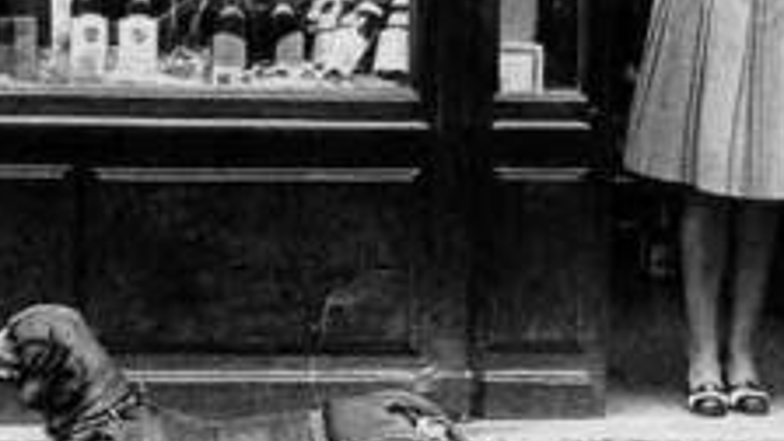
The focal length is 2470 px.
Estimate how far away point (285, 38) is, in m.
7.184
